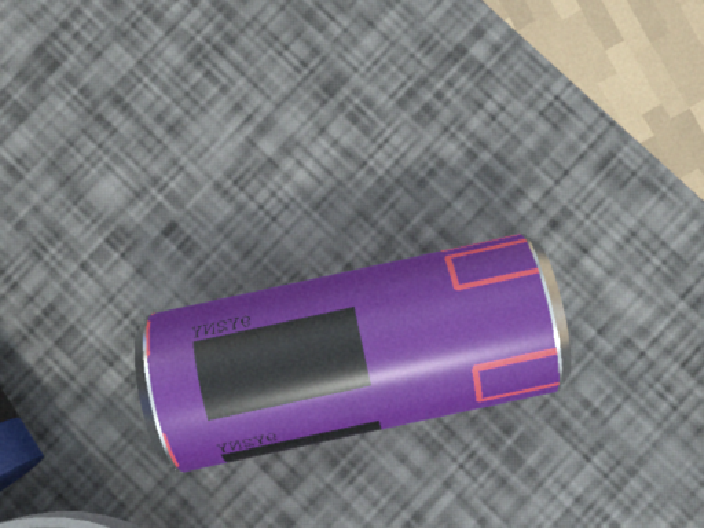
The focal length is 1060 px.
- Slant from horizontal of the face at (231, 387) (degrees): 6
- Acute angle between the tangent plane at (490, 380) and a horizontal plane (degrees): 42
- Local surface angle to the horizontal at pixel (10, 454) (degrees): 62
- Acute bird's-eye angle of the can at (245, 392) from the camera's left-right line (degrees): 12
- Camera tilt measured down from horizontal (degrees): 85
